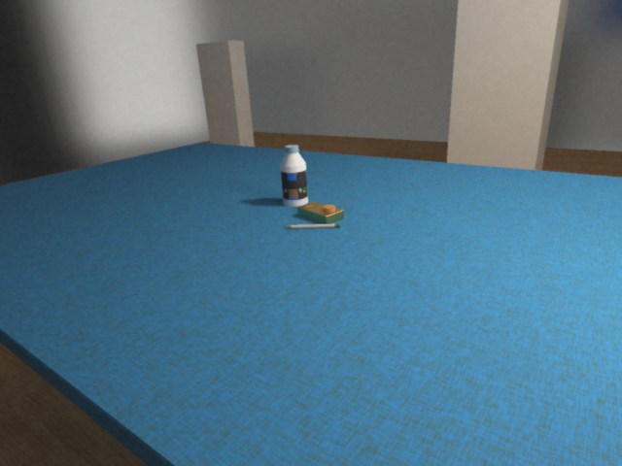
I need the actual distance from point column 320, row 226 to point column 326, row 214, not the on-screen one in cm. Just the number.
3.6
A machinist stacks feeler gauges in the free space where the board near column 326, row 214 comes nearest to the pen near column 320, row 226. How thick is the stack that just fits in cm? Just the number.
0.9
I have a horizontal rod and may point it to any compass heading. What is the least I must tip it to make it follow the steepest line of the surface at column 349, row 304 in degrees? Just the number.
0
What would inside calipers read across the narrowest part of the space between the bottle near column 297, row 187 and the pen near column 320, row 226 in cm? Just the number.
13.9
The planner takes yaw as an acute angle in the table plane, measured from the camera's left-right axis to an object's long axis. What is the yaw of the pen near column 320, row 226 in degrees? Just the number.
3
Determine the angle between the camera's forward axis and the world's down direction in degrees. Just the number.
68
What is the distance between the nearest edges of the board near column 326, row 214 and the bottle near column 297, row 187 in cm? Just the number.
4.8
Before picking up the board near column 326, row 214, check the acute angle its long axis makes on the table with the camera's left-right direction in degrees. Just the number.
49
